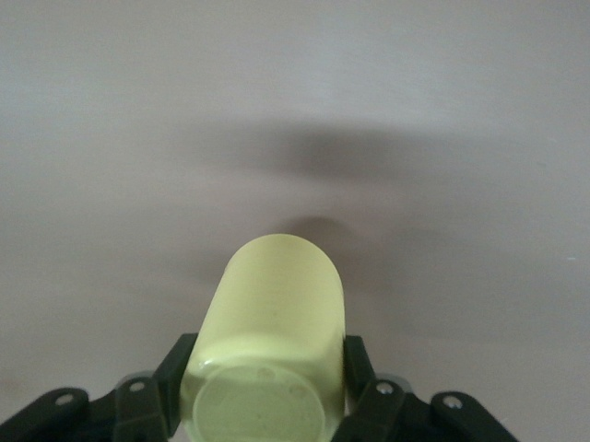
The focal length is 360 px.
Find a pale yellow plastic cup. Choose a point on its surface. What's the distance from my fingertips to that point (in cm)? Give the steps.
Where the fingertips would meet: pixel (273, 352), depth ≈ 16.4 cm
Pale yellow plastic cup: pixel (263, 381), depth ≈ 11.1 cm
Forward = object depth - fingertip depth = 11.1 - 16.4 = -5.3 cm
Right of the fingertips ≈ 0.0 cm
Down from the fingertips ≈ -1.0 cm
Total distance = √(forward² + right² + down²) = √((-5.3)² + 0.0² + (-1.0)²) = 5.4 cm
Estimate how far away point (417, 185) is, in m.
0.24
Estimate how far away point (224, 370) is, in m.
0.11
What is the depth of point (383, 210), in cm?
24.3
